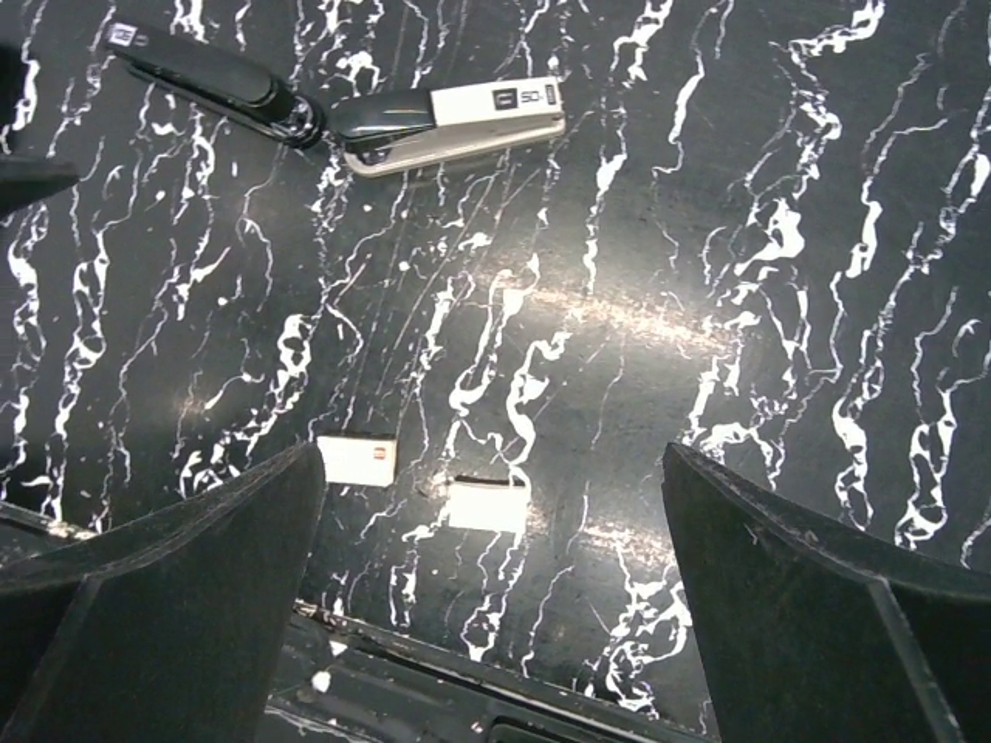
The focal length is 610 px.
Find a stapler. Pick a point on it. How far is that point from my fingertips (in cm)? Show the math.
Where the fingertips would meet: at (490, 458), depth ≈ 14.9 cm
Stapler: at (400, 130), depth ≈ 37.0 cm
Ahead = object depth − fingertip depth = 37.0 − 14.9 = 22.1 cm
Right of the fingertips ≈ -5.7 cm
Down from the fingertips ≈ -17.1 cm
Straight-line distance = √(ahead² + right² + down²) = √(22.1² + (-5.7)² + (-17.1)²) = 28.5 cm
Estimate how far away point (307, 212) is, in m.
0.433
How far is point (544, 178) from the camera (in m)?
0.419
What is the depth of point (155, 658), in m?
0.078
